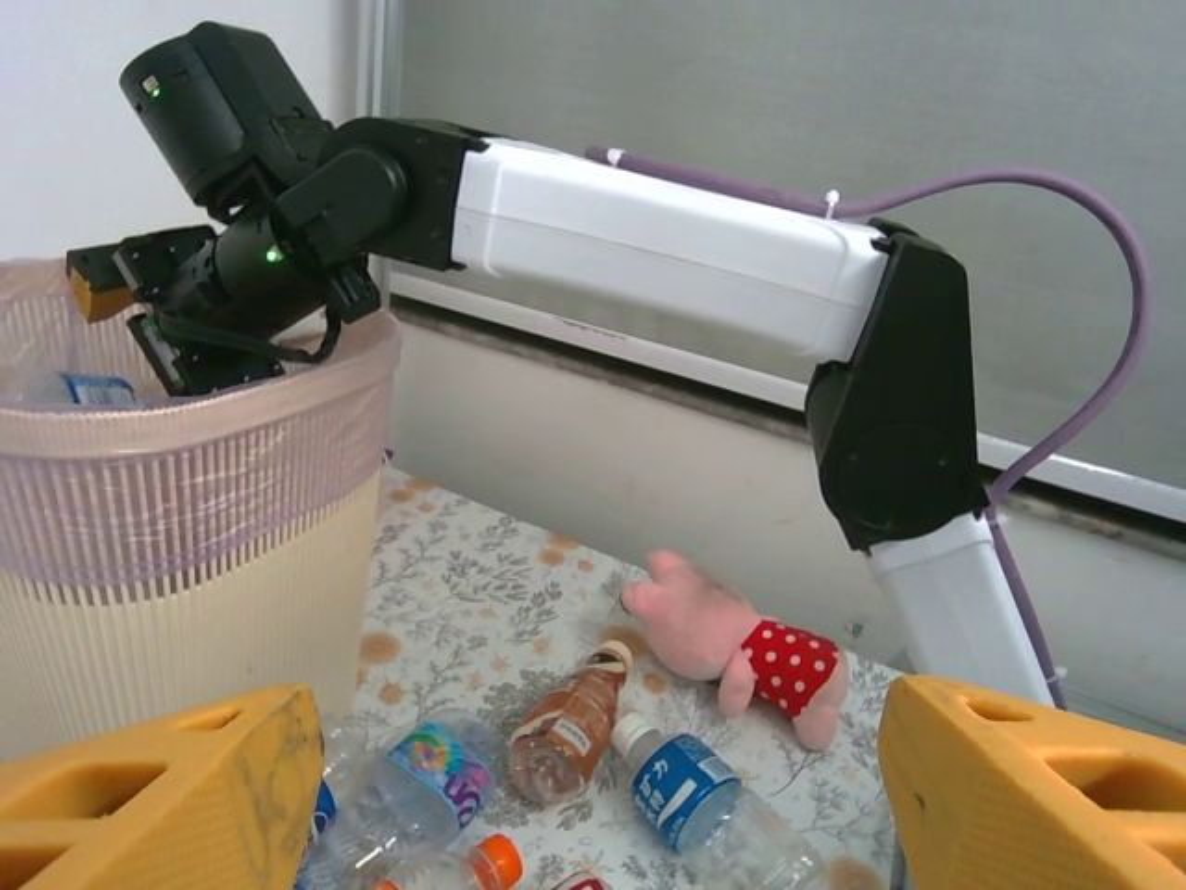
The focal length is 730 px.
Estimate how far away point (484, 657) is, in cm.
63.1
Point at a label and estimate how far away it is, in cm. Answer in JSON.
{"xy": [430, 751], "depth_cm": 47.0}
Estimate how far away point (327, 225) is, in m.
0.315
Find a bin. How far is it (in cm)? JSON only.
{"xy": [188, 538], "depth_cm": 34.6}
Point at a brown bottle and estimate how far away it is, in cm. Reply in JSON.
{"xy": [562, 740], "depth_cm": 48.1}
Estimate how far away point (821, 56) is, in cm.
65.5
